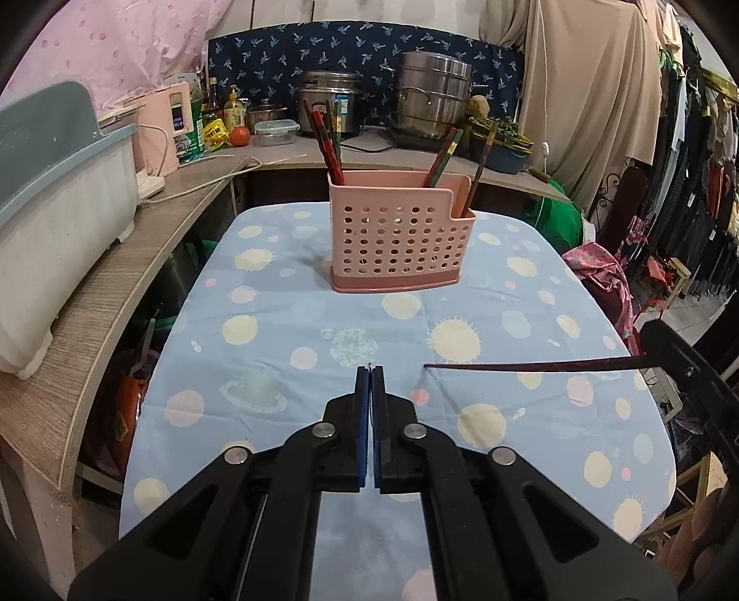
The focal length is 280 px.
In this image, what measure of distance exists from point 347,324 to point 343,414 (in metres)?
0.244

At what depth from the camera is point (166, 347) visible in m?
0.281

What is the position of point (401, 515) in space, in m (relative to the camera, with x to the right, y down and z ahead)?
(0.026, 0.179, 0.186)

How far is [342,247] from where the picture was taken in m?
0.335

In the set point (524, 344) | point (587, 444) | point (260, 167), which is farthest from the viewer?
point (260, 167)

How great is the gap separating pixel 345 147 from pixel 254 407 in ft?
2.701

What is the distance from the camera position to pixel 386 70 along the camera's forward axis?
944 mm

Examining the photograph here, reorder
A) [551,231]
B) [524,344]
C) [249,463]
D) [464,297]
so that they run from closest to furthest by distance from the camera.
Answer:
[249,463]
[524,344]
[464,297]
[551,231]

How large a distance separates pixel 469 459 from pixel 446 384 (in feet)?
0.734

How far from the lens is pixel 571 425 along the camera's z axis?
0.241 m

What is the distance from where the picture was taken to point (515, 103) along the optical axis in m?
0.950

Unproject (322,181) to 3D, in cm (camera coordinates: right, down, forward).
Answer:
(-15.0, -37.1, 83.0)

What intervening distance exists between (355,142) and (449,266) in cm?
72.1

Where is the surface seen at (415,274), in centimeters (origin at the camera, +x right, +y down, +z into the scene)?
(6.0, -3.4, 37.8)

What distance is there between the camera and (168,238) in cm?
33.7

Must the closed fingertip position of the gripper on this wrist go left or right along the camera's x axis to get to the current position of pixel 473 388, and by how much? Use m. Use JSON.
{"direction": "right", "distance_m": 0.111}

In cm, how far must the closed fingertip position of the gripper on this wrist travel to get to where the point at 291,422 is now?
15.5

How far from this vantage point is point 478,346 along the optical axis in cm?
32.2

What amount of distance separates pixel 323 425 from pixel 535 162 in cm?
132.2

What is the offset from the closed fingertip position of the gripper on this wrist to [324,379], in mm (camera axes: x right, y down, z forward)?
(-46, 46, 150)

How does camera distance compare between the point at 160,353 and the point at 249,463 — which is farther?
the point at 160,353

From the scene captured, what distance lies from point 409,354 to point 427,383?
0.131ft

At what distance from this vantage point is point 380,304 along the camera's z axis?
0.362m

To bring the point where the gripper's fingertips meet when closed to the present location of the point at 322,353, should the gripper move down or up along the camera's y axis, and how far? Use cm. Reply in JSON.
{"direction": "down", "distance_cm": 2.4}

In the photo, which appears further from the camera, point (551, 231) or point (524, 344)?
point (551, 231)

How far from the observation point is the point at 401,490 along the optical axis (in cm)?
6.5
